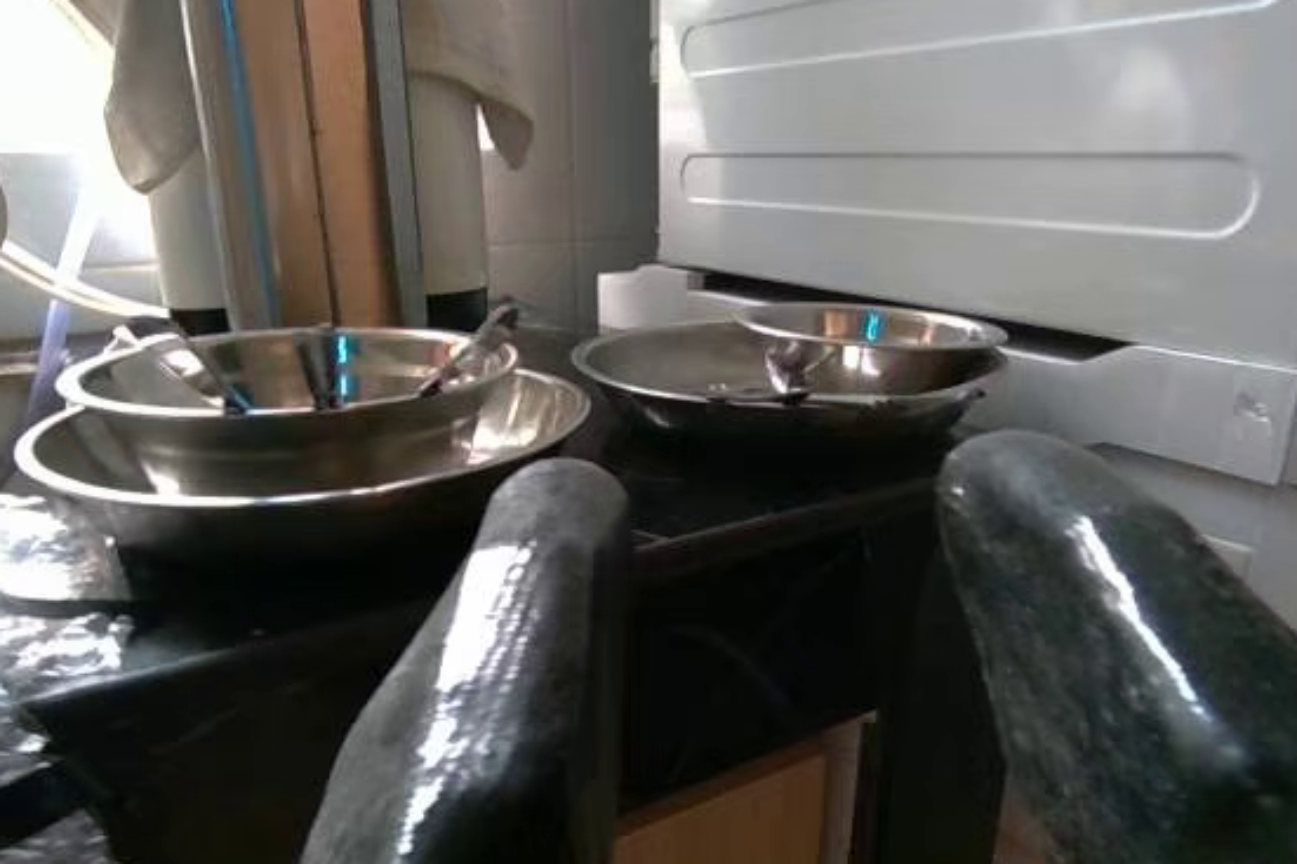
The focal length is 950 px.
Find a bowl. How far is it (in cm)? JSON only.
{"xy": [283, 446], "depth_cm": 28.1}
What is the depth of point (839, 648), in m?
0.376
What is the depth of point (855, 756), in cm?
41.2
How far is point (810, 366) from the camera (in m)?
0.422
